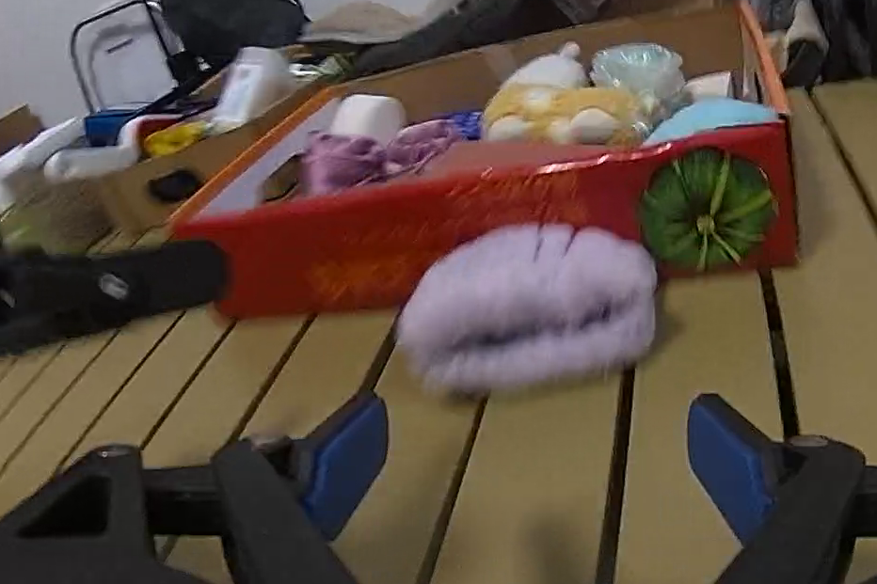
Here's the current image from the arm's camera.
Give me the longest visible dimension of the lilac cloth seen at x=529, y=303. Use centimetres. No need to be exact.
10 centimetres
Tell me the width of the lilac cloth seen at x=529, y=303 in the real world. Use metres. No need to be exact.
0.07 metres
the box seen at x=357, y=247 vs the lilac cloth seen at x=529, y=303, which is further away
The box
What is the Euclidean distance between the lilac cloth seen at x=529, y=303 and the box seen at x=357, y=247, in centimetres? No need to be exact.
12 centimetres
